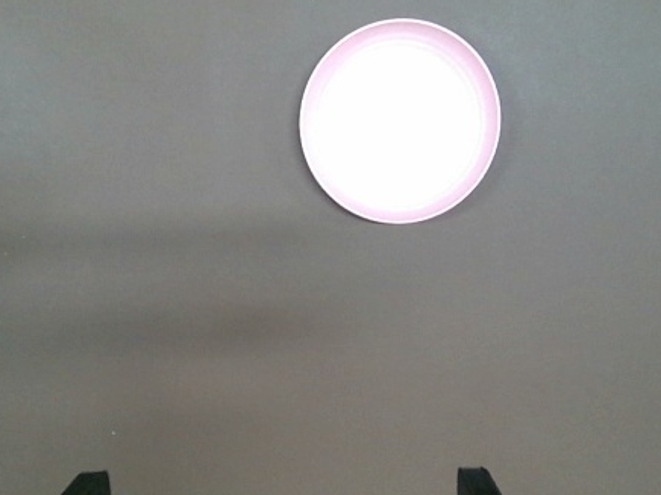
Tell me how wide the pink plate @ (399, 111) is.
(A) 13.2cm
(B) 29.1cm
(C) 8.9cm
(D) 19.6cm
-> (D) 19.6cm
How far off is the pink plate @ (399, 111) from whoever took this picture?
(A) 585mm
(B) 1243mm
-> (A) 585mm
